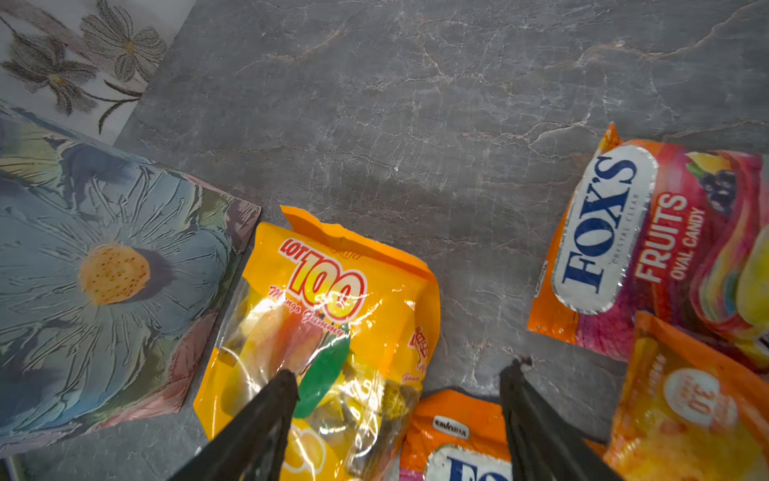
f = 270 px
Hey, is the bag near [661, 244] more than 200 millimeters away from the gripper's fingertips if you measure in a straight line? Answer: No.
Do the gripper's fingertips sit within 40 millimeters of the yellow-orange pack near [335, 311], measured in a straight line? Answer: No.
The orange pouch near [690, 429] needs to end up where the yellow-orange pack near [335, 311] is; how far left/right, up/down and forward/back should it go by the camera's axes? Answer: Left: 144 millimeters, up: 26 millimeters, forward: 55 millimeters.
